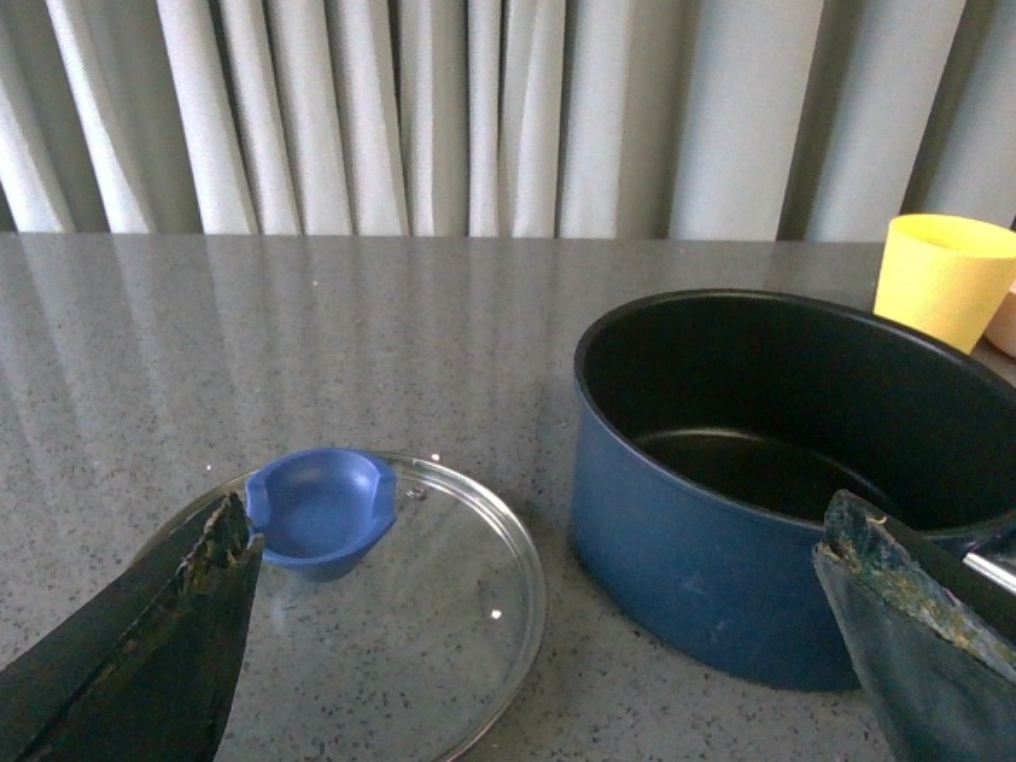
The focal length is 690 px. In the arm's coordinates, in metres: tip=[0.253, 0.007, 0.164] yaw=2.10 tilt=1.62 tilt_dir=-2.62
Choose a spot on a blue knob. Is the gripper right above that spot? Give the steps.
Blue knob: pixel (322, 508)
Going straight down, the gripper lands: below the picture
Error right in the picture ≈ -0.060 m
Error up in the picture ≈ 0.128 m
Picture right, in the arm's axes = (cos(yaw), sin(yaw)) = (cos(2.10), sin(2.10)) = (-0.505, 0.863)
Picture up, in the arm's axes = (-sin(yaw), cos(yaw)) = (-0.863, -0.505)
Move = error right × picture right + error up × picture up = -0.060 × (-0.505, 0.863) + 0.128 × (-0.863, -0.505) = (-0.080, -0.116) m
New position = tip + move = (0.253, 0.007) + (-0.080, -0.116) = (0.173, -0.109) m
Distance to move = √((-0.080)² + (-0.116)²) = 0.141 m
Lined up (within 0.02 m)? 0.141 ≥ 0.02, so no
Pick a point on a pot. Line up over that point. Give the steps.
Pot: pixel (723, 590)
Going straight down, the gripper lands: below the picture
Error right in the picture ≈ 0.078 m
Error up in the picture ≈ 0.083 m
Picture right, in the arm's axes = (cos(yaw), sin(yaw)) = (cos(2.10), sin(2.10)) = (-0.505, 0.863)
Picture up, in the arm's axes = (-sin(yaw), cos(yaw)) = (-0.863, -0.505)
Move = error right × picture right + error up × picture up = 0.078 × (-0.505, 0.863) + 0.083 × (-0.863, -0.505) = (-0.111, 0.025) m
New position = tip + move = (0.253, 0.007) + (-0.111, 0.025) = (0.142, 0.032) m
Distance to move = √((-0.111)² + 0.025²) = 0.114 m
Already lined up (within 0.02 m)? 0.114 ≥ 0.02, so no
